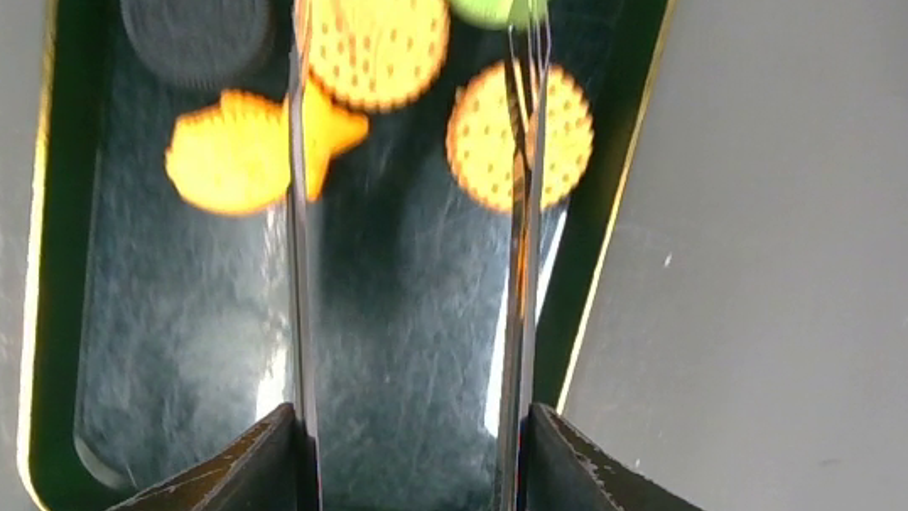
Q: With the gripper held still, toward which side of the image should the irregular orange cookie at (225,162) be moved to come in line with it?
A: Right.
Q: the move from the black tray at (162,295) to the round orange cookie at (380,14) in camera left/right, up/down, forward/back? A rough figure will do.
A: 8 centimeters right / 9 centimeters up / 3 centimeters back.
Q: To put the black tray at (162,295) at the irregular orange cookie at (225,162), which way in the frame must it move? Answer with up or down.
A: Up.
